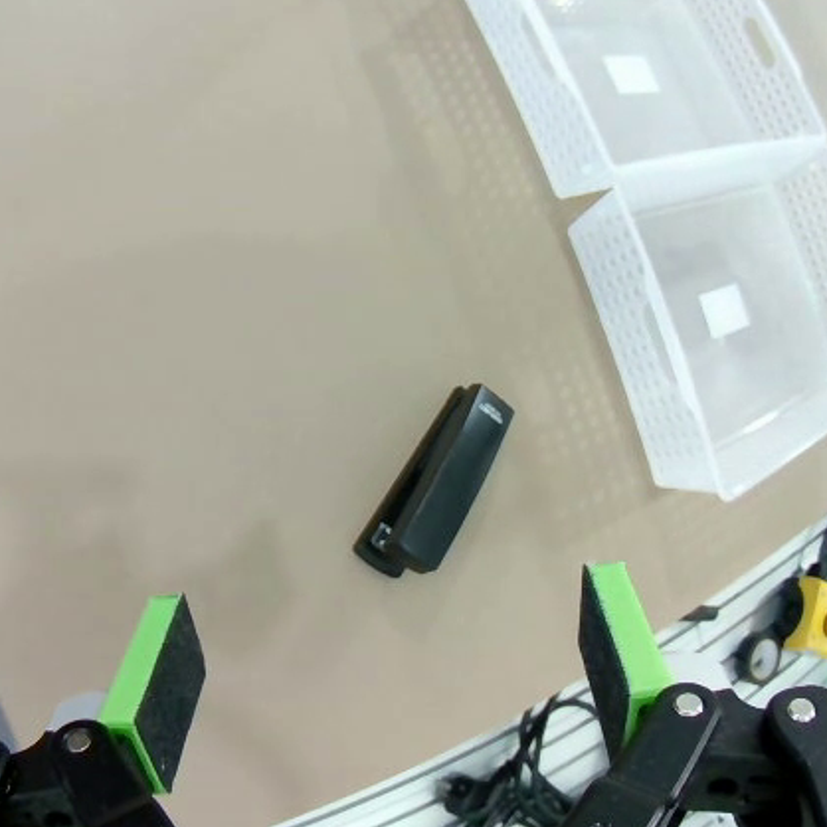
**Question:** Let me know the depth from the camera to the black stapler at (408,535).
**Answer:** 36 cm

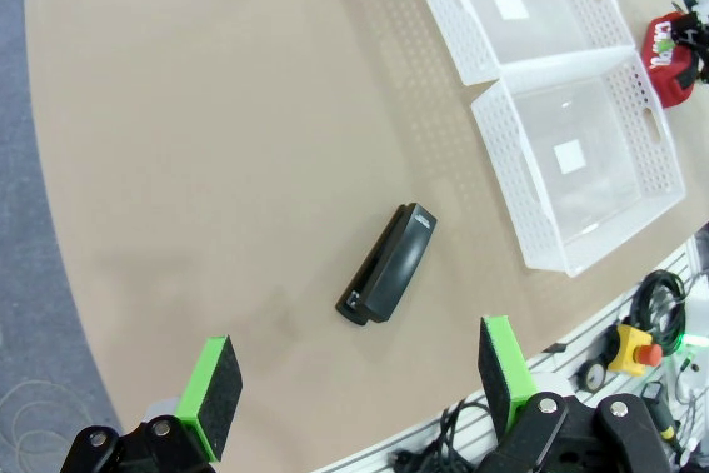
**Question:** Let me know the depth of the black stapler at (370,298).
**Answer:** 36 cm

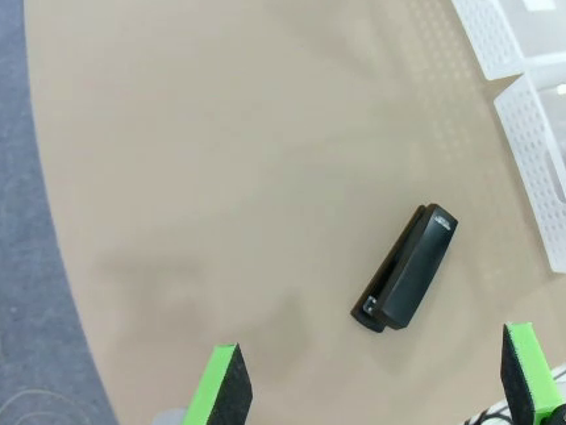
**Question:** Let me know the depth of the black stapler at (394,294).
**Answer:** 37 cm

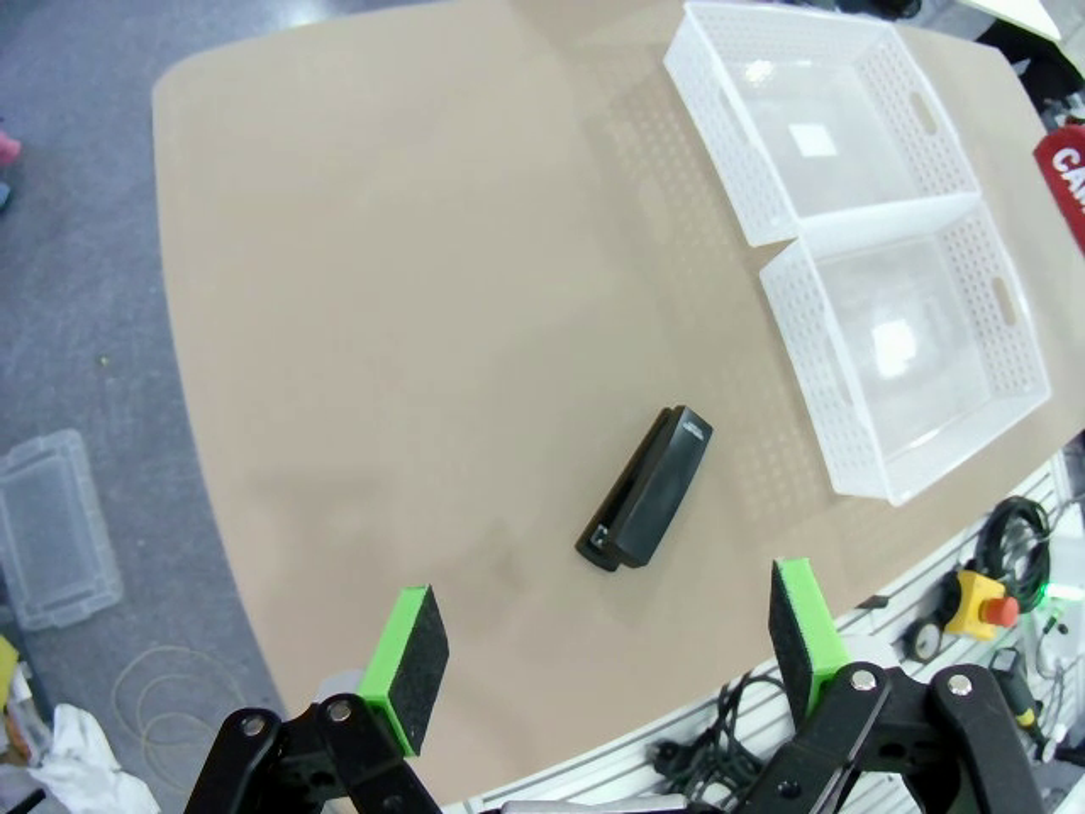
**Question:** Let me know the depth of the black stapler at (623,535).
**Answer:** 36 cm

